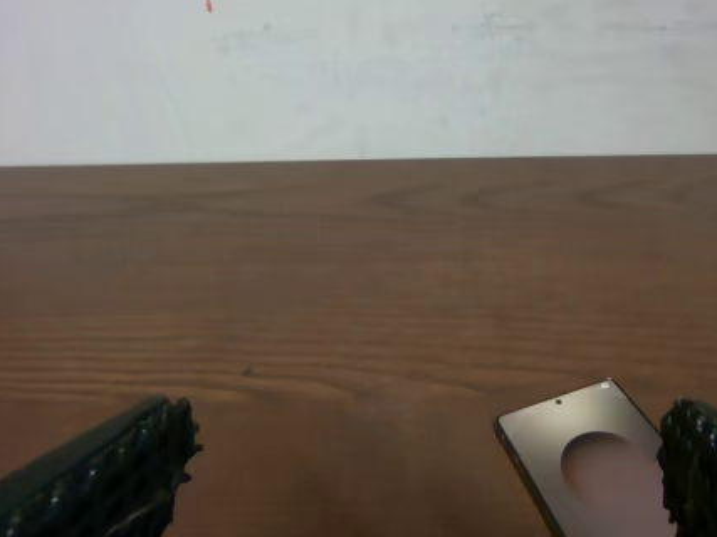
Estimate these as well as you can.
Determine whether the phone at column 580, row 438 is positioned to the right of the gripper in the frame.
yes

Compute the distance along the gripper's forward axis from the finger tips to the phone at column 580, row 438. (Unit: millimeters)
138 mm

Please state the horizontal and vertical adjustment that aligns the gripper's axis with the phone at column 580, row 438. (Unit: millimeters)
right 79 mm and down 148 mm

